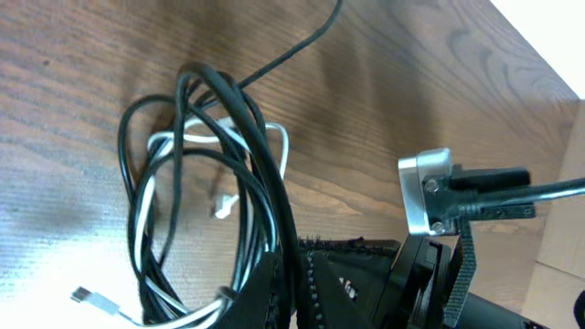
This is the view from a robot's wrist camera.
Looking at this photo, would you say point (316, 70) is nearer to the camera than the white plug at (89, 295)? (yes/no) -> no
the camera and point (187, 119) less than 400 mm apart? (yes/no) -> yes
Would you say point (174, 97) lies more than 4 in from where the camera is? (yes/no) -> yes
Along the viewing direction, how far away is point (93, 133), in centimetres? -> around 21.0 cm
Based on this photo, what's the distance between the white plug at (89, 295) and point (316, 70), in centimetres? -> around 27.7 cm
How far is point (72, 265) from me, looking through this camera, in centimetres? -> around 21.6 cm
